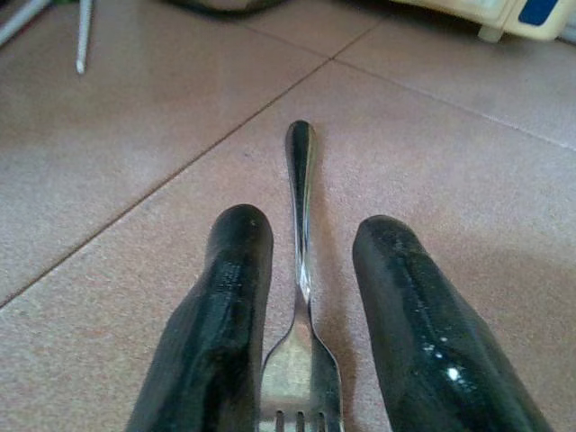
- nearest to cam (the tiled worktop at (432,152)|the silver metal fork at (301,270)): The silver metal fork.
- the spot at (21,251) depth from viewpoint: 13.4 cm.
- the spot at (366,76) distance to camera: 24.4 cm.
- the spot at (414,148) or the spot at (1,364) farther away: The spot at (414,148).
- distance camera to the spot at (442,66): 26.5 cm.
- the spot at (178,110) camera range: 19.8 cm.
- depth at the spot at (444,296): 6.5 cm.
